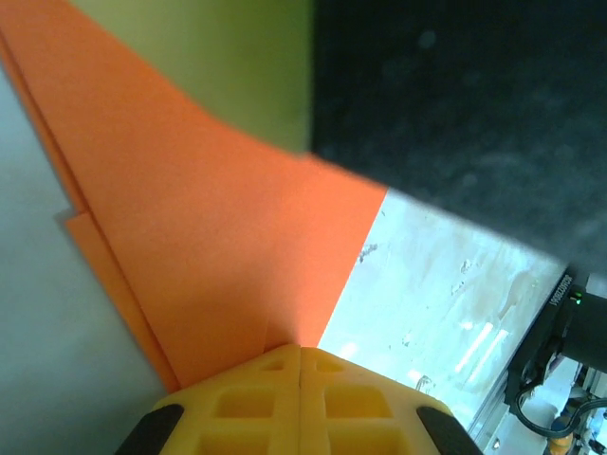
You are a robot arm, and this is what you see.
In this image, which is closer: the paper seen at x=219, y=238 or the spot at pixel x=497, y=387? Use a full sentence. For the paper seen at x=219, y=238 versus the spot at pixel x=497, y=387, closer to the camera is the paper seen at x=219, y=238.
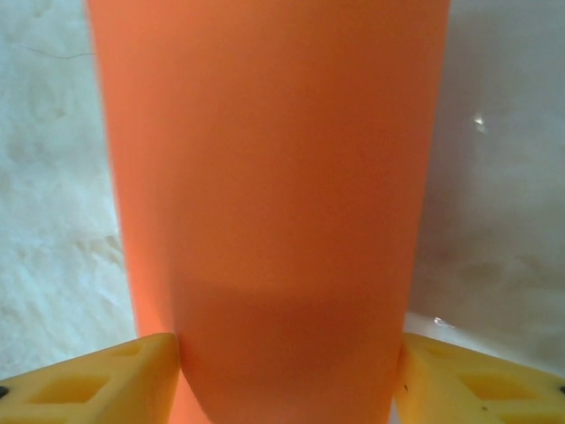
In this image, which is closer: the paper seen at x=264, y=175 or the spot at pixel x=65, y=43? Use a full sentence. For the paper seen at x=264, y=175 versus the spot at pixel x=65, y=43, closer to the camera is the paper seen at x=264, y=175.
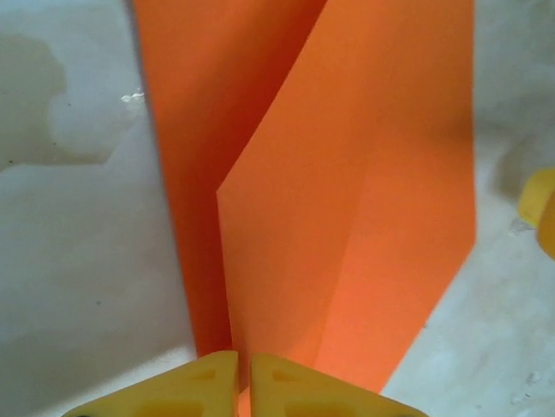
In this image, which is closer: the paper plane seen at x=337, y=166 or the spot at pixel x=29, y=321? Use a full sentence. For the paper plane seen at x=337, y=166 versus the spot at pixel x=29, y=321, closer to the camera is the spot at pixel x=29, y=321.
